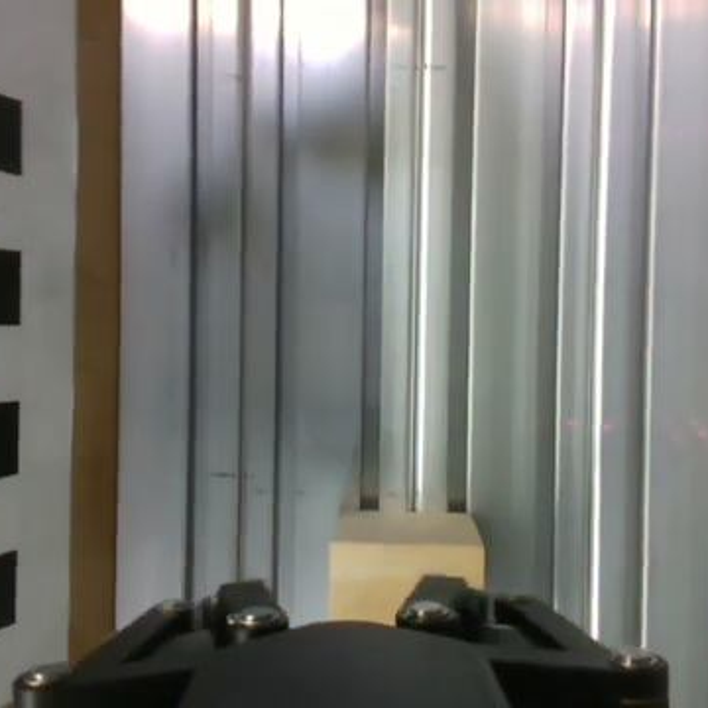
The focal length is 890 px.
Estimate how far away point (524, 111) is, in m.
0.398
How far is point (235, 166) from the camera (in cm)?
40.2
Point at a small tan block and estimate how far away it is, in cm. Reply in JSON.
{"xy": [394, 549], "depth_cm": 34.4}
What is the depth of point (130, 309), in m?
0.404
